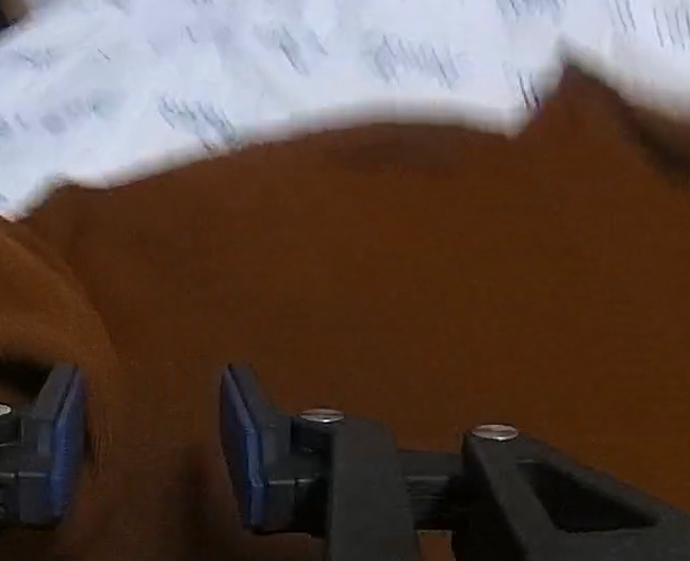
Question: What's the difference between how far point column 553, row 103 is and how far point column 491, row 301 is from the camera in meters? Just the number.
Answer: 0.049

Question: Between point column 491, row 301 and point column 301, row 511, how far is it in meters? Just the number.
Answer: 0.161

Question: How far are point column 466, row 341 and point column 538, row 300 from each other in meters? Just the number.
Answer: 0.028

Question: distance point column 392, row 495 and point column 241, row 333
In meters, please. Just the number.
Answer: 0.166

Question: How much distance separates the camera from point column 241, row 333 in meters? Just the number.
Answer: 0.247

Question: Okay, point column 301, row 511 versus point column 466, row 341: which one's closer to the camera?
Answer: point column 301, row 511

